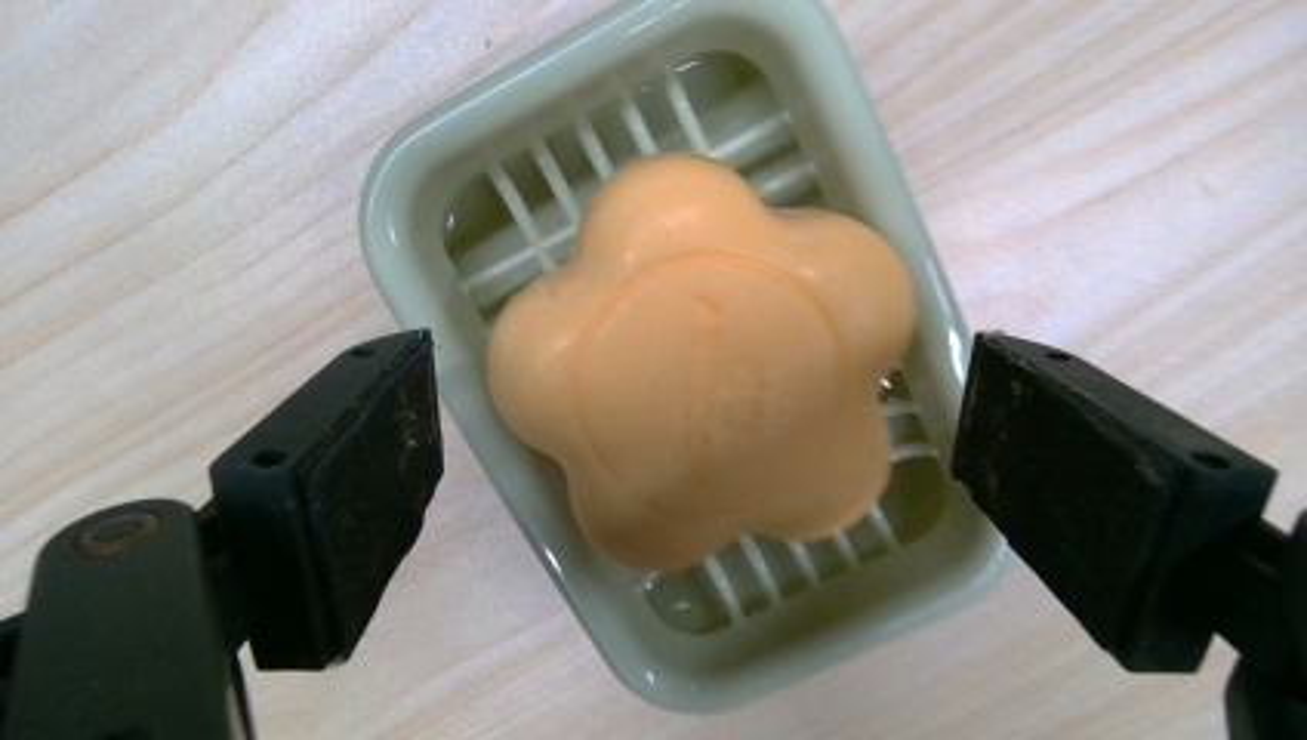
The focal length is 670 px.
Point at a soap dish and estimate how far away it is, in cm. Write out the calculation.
Position in the image: (719, 78)
Endpoints: (474, 448), (929, 242)
Size in pixels = √((929 − 474)² + (448 − 242)²) = 499 px
Real size ≈ 8.8 cm
Depth = focal length × real size / size in pixels = 670 × 8.8 / 499 = 11.8 cm
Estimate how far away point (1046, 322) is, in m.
0.146
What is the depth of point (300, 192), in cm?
13.8
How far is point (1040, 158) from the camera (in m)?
0.138
